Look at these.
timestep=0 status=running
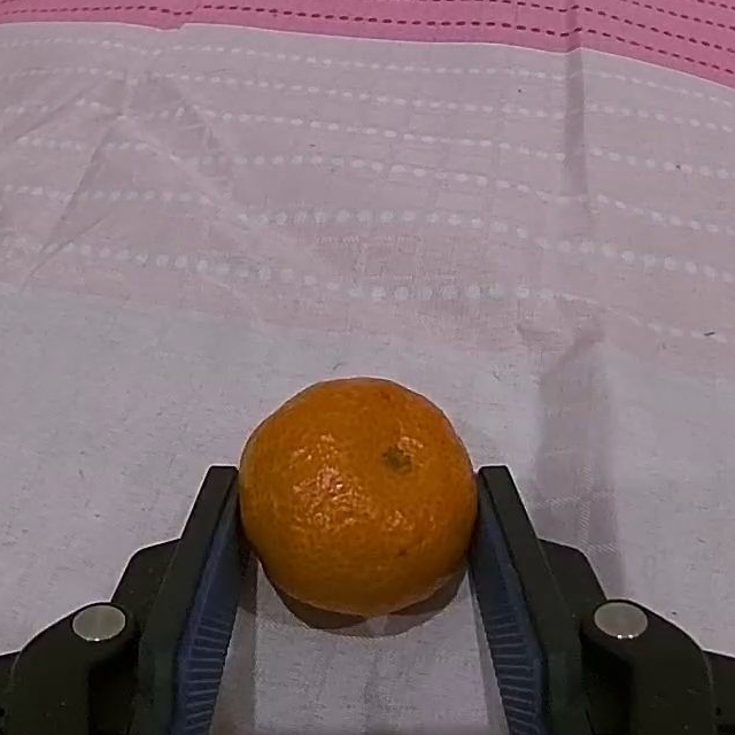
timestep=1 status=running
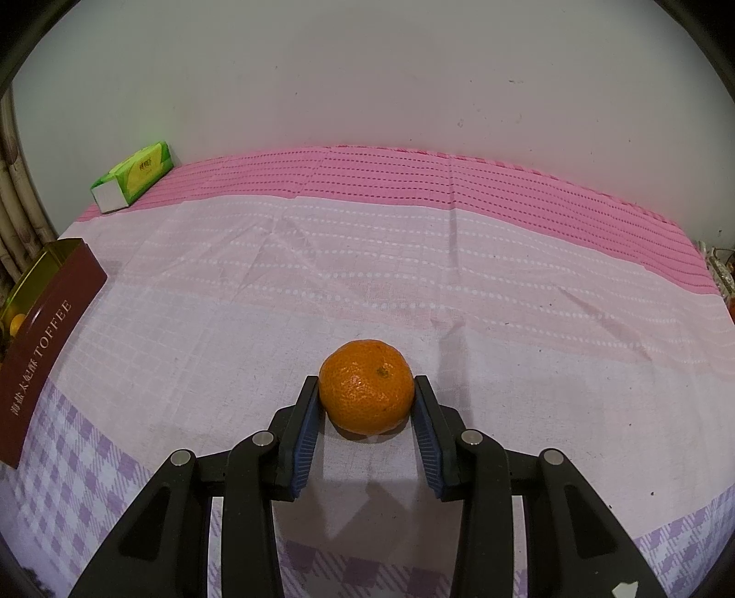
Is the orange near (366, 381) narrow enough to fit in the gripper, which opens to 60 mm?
Yes.
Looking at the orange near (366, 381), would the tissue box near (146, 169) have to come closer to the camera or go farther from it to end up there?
closer
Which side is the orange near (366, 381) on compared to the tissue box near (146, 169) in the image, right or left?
right
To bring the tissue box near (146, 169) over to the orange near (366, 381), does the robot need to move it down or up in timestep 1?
down
